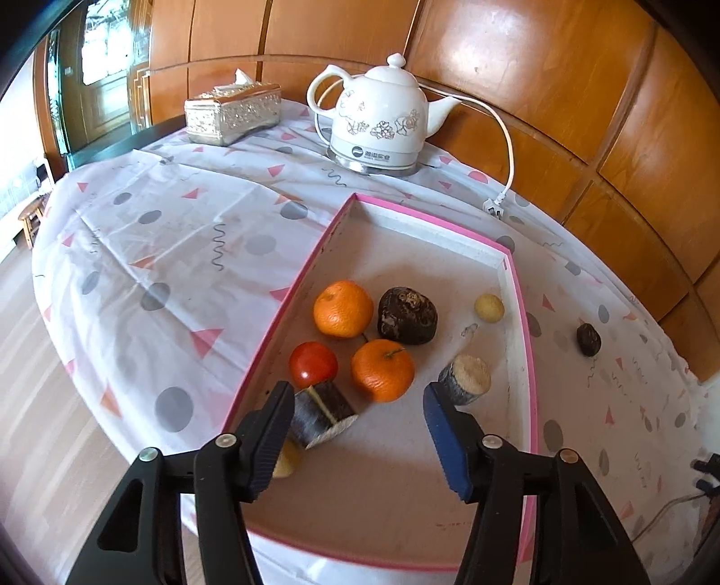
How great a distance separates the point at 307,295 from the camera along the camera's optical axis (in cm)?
21.4

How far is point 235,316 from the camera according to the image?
0.194 m

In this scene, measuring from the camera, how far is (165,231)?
0.778ft

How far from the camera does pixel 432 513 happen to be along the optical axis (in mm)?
134

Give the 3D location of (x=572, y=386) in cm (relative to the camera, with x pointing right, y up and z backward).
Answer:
(22.7, -7.7, -21.9)

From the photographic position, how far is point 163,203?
26.7cm

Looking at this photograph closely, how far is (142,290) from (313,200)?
0.208 meters

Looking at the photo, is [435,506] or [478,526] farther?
[435,506]

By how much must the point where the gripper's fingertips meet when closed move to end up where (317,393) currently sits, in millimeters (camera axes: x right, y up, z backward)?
(-20, -6, -6)

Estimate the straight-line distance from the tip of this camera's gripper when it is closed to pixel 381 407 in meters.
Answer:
0.052

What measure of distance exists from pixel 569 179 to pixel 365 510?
55.2 centimetres

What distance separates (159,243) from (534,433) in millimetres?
367

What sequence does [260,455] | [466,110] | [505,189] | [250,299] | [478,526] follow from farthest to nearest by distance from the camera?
[466,110]
[505,189]
[250,299]
[260,455]
[478,526]

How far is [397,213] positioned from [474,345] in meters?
0.156

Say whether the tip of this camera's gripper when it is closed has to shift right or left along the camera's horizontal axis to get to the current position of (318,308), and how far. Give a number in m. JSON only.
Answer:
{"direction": "left", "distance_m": 0.026}

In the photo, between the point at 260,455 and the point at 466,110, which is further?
the point at 466,110

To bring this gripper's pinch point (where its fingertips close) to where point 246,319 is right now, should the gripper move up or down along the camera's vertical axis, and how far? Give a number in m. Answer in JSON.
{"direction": "up", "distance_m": 0.030}

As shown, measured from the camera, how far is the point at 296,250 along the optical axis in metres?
0.250

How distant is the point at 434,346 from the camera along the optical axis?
21.0 cm

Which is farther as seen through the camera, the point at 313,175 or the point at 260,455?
the point at 313,175

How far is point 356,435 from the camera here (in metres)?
0.159

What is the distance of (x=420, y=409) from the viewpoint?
17.7 centimetres

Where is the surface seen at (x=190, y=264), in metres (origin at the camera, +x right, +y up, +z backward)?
(-0.152, 0.044, -0.216)

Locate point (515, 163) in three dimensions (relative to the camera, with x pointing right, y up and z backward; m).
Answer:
(0.282, 0.268, -0.380)

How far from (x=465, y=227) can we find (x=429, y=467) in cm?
27.2

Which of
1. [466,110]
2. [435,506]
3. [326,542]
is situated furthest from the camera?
[466,110]

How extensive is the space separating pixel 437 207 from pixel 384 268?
131 mm
